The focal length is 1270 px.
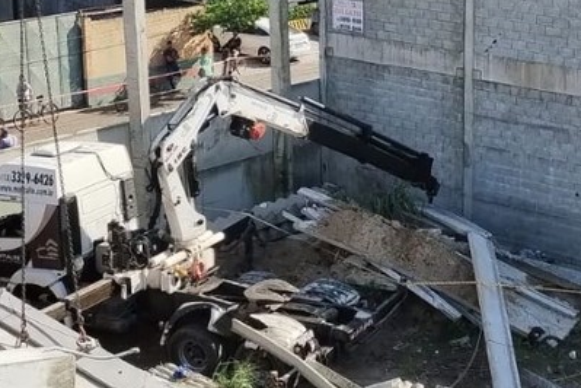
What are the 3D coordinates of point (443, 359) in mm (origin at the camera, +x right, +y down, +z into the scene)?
(2029, 2194, 16836)

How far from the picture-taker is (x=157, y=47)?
98.7ft

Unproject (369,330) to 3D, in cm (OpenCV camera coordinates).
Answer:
(105, 181, 1695)

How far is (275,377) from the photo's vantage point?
1550 cm

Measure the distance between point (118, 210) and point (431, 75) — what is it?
6.02 metres

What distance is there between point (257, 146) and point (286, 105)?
13.3ft

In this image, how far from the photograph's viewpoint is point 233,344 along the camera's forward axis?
16207mm

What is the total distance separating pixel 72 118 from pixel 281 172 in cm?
586

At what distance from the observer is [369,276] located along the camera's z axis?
18231 mm

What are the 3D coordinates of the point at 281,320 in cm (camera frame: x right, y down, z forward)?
(-10, 156, 1602)

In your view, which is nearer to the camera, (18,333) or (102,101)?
(18,333)

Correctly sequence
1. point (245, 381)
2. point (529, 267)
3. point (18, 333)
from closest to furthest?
1. point (18, 333)
2. point (245, 381)
3. point (529, 267)

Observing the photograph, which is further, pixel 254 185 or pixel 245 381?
pixel 254 185

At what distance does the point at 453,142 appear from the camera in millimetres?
20735

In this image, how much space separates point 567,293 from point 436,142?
429cm

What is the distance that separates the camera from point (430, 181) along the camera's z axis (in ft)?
66.2

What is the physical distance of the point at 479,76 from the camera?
2004cm

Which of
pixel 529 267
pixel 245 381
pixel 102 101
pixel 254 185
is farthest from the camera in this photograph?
pixel 102 101

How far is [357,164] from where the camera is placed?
22356 mm

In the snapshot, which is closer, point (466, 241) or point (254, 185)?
point (466, 241)

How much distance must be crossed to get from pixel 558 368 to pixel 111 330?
575 centimetres

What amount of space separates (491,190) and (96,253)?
6.71 m

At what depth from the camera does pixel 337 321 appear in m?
16.6
